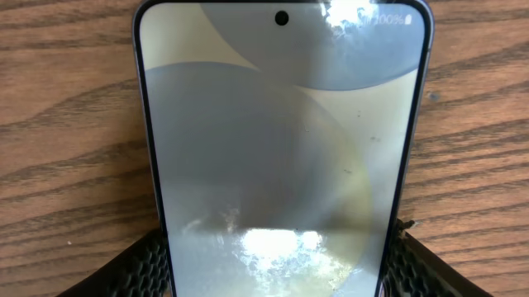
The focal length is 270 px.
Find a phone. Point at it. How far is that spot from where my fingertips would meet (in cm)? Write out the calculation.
Where the fingertips would meet: at (262, 244), depth: about 9.5 cm
Phone: at (282, 81), depth: about 6.9 cm
Ahead = object depth - fingertip depth = 6.9 - 9.5 = -2.6 cm
Right of the fingertips: about 0.5 cm
Down from the fingertips: about -5.1 cm
Total distance = sqrt(ahead^2 + right^2 + down^2) = sqrt((-2.6)^2 + 0.5^2 + (-5.1)^2) = 5.7 cm
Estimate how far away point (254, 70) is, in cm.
6.9
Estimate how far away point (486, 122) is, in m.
0.083
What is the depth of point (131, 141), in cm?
8.5
